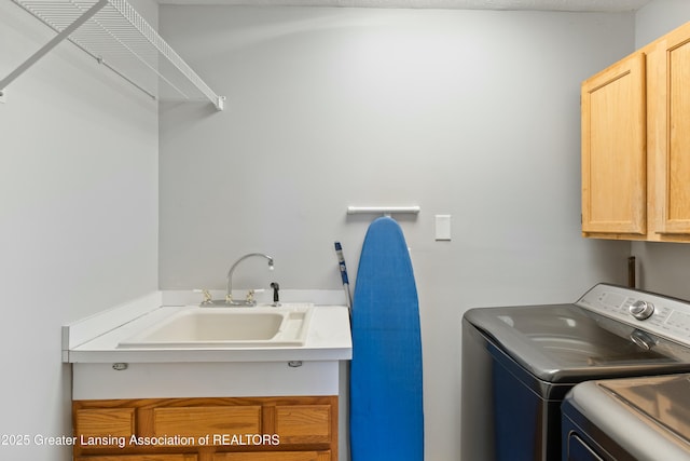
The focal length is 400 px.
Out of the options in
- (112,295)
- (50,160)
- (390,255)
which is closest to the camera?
(50,160)

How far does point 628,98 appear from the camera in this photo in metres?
1.57

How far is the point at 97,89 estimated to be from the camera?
4.77ft

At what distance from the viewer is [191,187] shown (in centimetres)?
197

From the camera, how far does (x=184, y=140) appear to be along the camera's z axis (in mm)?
1970

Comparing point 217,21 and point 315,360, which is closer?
point 315,360

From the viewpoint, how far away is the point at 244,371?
1344mm

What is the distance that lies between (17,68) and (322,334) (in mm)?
1190

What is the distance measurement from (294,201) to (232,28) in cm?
90

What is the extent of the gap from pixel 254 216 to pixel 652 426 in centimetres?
166

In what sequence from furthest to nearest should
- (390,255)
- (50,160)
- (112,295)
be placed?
(390,255)
(112,295)
(50,160)

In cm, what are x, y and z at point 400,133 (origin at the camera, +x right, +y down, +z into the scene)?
(28, -48, 198)

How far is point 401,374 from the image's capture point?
6.07 ft

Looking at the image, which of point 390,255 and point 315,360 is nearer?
point 315,360

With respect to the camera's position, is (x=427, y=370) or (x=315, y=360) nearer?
(x=315, y=360)

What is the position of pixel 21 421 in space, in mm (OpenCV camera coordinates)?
(-912, 537, 1123)

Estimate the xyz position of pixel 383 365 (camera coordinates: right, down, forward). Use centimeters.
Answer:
(18, 62, 185)

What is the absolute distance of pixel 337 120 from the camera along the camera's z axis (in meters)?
1.98

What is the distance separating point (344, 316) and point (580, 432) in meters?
1.01

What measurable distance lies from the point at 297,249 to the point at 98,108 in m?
1.00

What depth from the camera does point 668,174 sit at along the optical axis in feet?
4.59

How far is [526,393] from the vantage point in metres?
1.16

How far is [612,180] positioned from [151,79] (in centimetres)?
209
